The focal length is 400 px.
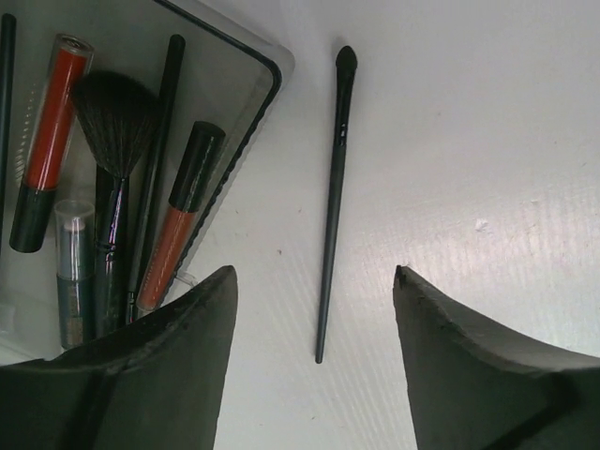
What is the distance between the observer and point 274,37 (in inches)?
6.14

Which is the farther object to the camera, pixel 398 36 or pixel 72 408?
pixel 398 36

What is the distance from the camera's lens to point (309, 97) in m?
0.16

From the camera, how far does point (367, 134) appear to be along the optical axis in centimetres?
16.8

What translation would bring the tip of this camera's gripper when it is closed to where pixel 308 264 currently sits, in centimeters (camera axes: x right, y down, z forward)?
(-0.1, 0.2, 5.2)

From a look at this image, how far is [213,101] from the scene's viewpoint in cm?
16.9

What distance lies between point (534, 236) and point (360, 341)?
0.10 meters

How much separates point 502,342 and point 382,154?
0.358ft

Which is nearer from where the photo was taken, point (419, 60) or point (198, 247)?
point (419, 60)

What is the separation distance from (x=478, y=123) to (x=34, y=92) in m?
0.19

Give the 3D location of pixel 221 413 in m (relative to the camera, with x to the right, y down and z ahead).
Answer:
(-0.050, 0.122, 0.262)

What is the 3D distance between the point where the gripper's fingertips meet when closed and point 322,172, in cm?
5.1

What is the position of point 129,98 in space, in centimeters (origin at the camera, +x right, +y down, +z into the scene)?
(-6.5, -4.8, 15.6)

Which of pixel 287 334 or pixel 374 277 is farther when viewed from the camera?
pixel 287 334

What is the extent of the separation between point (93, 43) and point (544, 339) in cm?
25.3

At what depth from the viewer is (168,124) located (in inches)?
6.60

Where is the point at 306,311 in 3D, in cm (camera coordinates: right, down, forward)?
(0.3, 4.6, 21.5)

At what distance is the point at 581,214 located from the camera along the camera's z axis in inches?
6.74

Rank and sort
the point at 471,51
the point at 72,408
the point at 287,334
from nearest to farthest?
the point at 72,408
the point at 471,51
the point at 287,334

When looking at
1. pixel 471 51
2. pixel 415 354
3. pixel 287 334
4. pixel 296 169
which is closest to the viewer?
pixel 415 354

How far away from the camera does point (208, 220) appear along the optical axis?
197mm

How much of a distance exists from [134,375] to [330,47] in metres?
0.13

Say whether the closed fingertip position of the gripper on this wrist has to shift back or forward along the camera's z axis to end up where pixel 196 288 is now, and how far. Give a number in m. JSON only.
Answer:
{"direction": "back", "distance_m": 0.029}

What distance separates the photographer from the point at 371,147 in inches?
6.71

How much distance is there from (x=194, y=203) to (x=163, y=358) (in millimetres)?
105

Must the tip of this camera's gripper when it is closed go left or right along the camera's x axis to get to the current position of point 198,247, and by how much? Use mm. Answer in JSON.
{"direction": "left", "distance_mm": 56}

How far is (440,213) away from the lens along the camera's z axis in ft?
0.59
